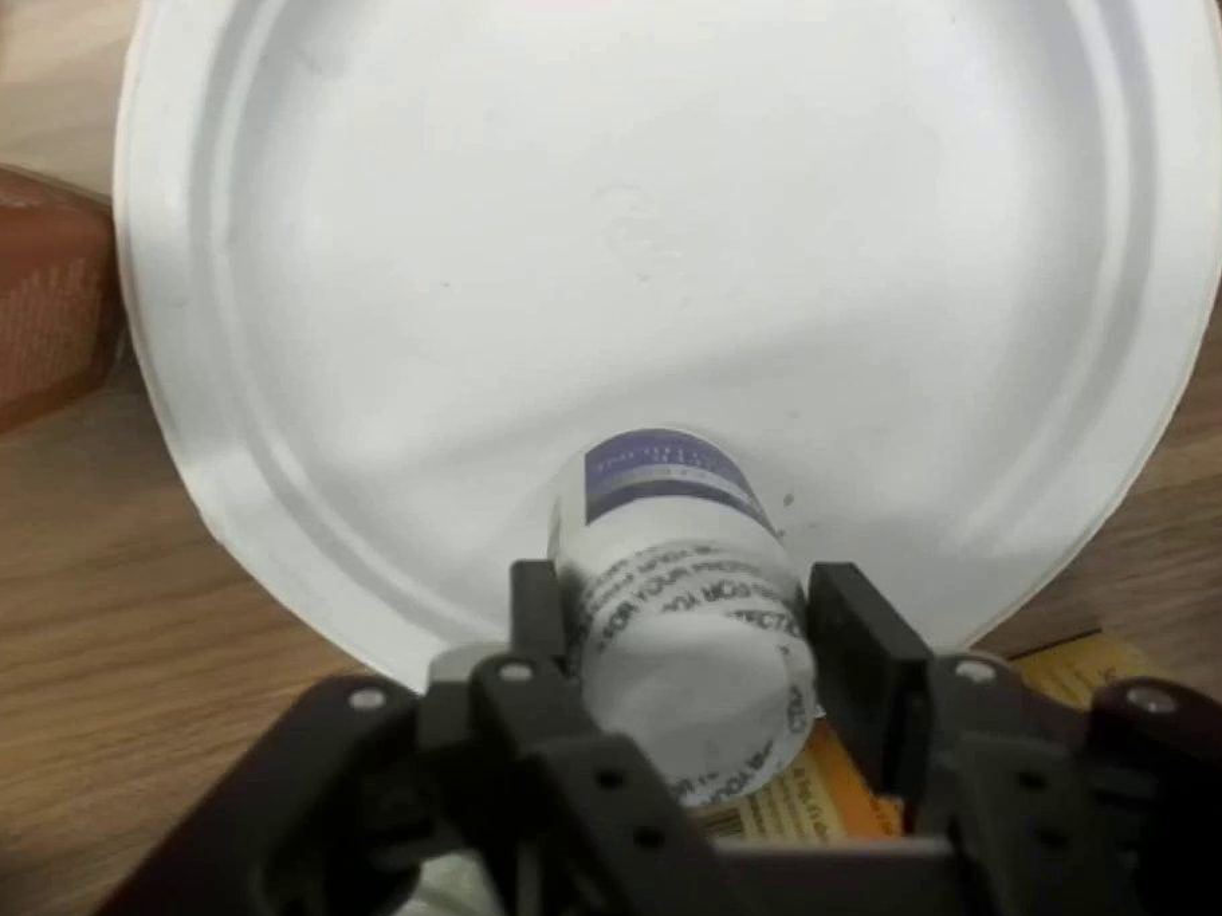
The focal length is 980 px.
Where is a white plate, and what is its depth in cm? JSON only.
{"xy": [692, 242], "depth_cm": 21.2}
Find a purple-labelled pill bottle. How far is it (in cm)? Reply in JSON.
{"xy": [684, 610], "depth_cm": 14.8}
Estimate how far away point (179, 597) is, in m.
0.25
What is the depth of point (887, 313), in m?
0.21
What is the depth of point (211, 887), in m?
0.09
